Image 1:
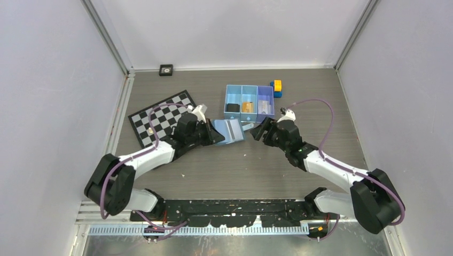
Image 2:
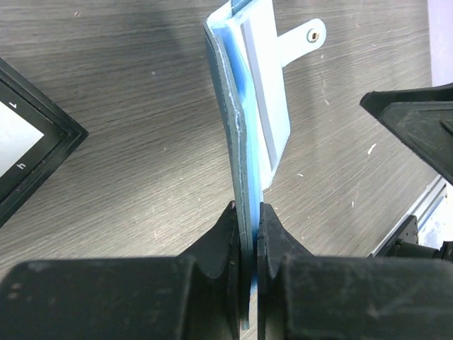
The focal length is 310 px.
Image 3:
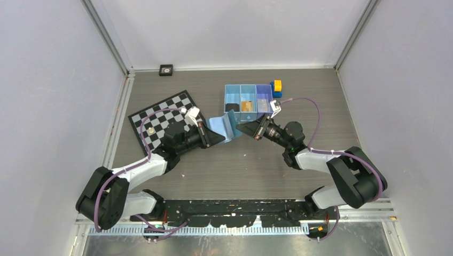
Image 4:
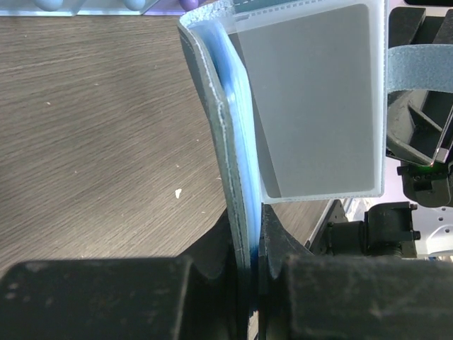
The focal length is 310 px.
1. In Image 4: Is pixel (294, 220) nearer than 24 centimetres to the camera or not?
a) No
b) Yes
a) No
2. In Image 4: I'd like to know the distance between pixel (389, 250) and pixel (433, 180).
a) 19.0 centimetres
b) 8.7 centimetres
a) 19.0 centimetres
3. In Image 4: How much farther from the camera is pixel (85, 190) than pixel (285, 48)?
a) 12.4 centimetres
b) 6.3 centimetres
a) 12.4 centimetres
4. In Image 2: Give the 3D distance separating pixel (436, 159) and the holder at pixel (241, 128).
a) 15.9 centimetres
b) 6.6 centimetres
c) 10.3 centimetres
a) 15.9 centimetres
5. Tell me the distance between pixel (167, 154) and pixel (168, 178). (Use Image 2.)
1.8 centimetres.
